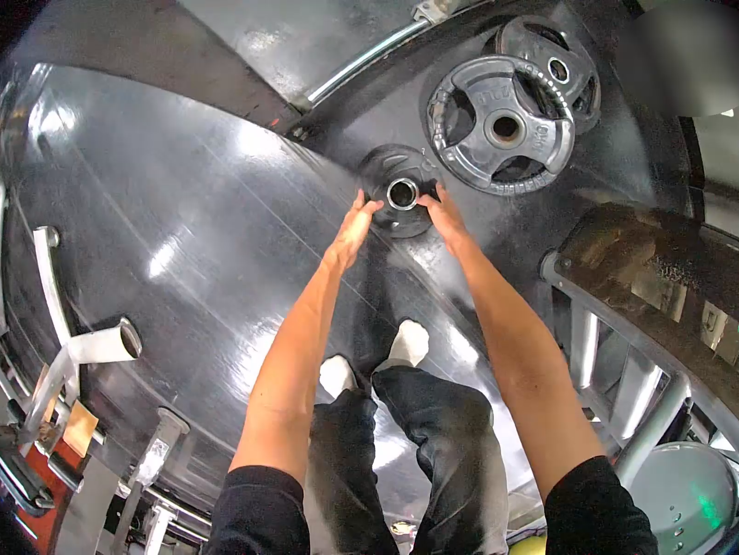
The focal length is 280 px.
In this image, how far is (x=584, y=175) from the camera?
1.934 feet

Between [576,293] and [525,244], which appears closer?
[576,293]

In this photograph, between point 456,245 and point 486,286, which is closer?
point 486,286

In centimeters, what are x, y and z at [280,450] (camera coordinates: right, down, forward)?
(-8.0, 15.0, 20.6)

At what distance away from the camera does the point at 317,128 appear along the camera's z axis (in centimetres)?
53.9

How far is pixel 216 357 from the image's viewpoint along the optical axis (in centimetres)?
75.4

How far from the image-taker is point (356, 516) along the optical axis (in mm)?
298

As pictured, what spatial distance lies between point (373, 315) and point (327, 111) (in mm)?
493

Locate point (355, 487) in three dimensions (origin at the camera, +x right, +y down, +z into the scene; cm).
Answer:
(-2.3, 29.0, 31.3)

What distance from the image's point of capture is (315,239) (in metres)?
0.643

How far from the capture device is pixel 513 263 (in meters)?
0.688

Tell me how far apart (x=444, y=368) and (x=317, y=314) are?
0.588 meters

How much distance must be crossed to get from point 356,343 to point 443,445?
424 millimetres

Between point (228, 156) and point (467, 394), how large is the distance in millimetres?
682

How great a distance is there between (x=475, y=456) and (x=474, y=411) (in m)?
0.069

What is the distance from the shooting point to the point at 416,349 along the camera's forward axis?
727mm

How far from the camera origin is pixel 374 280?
0.671 m

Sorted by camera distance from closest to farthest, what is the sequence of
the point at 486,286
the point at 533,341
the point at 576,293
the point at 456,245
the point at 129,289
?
the point at 533,341 < the point at 486,286 < the point at 456,245 < the point at 576,293 < the point at 129,289

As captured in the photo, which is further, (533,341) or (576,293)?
(576,293)

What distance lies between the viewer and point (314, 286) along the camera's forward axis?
0.352 metres

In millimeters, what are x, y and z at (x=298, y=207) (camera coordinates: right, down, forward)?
(-159, -157, 611)

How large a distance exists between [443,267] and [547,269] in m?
0.306

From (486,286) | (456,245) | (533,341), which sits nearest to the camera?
(533,341)
